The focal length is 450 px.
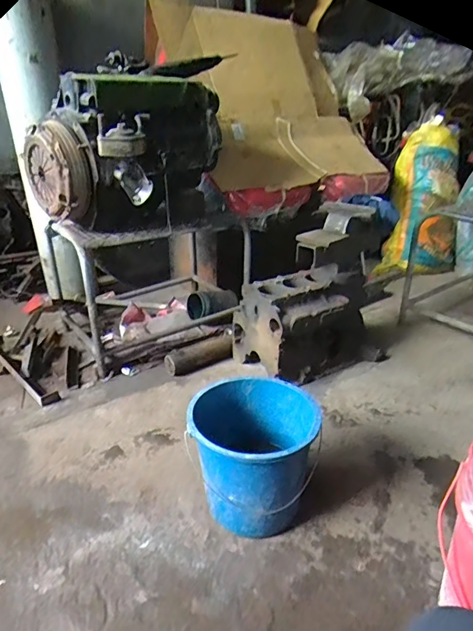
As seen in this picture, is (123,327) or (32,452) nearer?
(32,452)

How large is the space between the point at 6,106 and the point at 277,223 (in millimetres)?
1294

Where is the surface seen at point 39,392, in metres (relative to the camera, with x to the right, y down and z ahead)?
(-0.663, 0.261, 1.509)

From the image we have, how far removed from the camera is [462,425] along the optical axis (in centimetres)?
131.6

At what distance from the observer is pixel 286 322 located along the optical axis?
4.695ft

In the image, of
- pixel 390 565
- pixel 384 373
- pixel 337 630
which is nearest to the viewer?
pixel 337 630

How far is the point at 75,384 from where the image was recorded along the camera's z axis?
1.59 metres

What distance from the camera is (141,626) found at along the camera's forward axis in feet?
2.66

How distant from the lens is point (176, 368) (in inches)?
65.09

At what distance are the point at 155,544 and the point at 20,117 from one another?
178.0 centimetres

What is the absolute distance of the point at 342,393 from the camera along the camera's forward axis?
1480 millimetres

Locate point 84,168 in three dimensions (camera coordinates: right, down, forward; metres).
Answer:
(-0.483, -0.468, 1.425)

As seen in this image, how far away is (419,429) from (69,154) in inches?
53.30

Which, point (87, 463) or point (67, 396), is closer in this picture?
point (87, 463)

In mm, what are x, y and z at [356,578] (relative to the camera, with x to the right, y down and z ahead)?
(241, 527, 896)

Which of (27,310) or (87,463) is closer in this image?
(87,463)

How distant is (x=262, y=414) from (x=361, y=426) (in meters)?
0.40

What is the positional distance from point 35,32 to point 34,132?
0.70m

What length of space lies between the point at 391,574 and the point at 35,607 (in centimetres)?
69.9

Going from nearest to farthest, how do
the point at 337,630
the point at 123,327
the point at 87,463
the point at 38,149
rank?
the point at 337,630 < the point at 87,463 < the point at 38,149 < the point at 123,327

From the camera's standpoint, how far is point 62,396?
5.000 ft

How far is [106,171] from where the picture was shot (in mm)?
1439

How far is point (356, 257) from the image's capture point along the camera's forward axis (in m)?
1.92
